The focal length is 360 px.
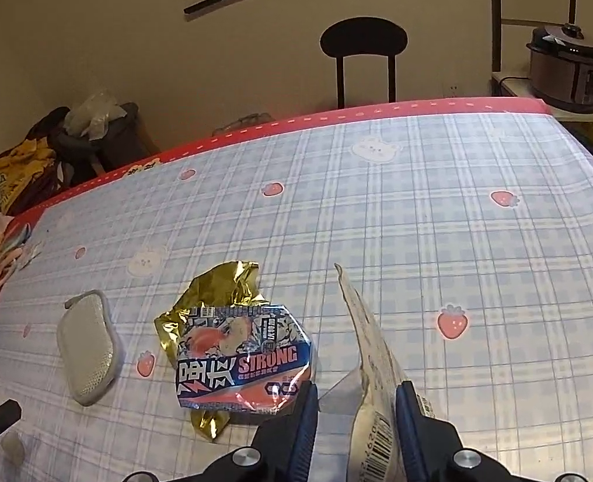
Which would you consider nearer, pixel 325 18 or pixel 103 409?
pixel 103 409

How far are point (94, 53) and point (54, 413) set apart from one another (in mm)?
1339

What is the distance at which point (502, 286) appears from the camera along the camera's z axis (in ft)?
0.88

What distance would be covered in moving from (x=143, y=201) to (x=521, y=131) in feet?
1.87

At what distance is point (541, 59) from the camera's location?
84.1cm

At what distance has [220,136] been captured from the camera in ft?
2.01

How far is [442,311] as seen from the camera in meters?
0.27

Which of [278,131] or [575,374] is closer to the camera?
[575,374]

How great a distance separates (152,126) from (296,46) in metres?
0.66

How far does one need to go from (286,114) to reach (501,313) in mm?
1268

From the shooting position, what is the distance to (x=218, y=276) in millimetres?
325

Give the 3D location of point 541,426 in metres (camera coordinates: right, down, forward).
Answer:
(0.171, 0.127, 0.184)

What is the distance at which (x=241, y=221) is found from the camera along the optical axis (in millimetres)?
431

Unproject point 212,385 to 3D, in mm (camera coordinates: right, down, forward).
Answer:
(-67, 107, 255)

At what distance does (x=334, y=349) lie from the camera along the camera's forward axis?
284 millimetres

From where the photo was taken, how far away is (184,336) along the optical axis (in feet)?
0.95

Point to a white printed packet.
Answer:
(376, 377)

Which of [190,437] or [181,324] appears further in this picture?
[181,324]
